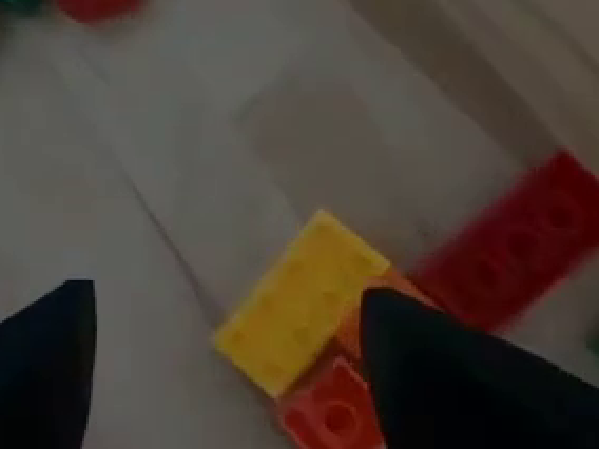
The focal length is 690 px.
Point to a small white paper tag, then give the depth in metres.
Not visible.

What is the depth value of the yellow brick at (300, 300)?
0.251 meters.

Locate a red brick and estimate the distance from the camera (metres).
(524, 239), 0.249 meters

